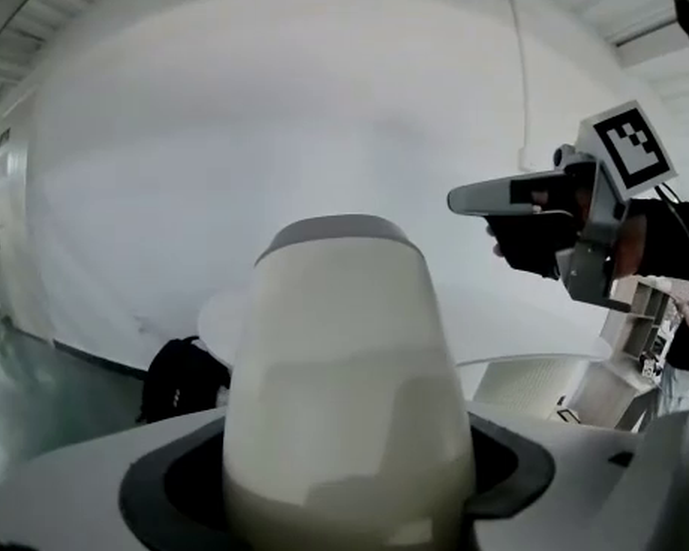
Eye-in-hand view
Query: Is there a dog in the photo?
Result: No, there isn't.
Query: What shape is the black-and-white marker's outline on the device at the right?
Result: The marker is square.
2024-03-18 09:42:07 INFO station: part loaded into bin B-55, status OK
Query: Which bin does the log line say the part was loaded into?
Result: B-55
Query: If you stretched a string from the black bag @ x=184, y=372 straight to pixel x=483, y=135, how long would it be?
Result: Approximately 1530 mm.
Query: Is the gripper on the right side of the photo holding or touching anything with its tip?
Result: No, its tip is in the air with nothing held in it.
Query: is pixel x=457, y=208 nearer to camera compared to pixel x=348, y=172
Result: yes
